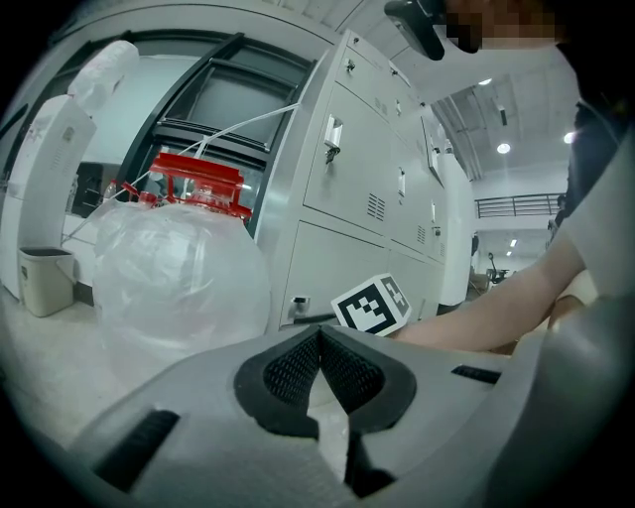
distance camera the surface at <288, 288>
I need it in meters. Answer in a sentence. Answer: Relative to the camera, the surface at <288, 288> sits at a depth of 0.275 meters.
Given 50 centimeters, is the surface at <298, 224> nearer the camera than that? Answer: Yep.
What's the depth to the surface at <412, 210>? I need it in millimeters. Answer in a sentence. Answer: The surface at <412, 210> lies at roughly 490 millimeters from the camera.
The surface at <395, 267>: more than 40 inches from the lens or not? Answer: Nope.
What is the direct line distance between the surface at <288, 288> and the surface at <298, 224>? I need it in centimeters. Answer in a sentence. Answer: A straight line from the surface at <288, 288> to the surface at <298, 224> would be 12.3 centimeters long.
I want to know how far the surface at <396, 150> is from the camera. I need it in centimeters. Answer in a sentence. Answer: In this image, the depth of the surface at <396, 150> is roughly 44.8 centimeters.
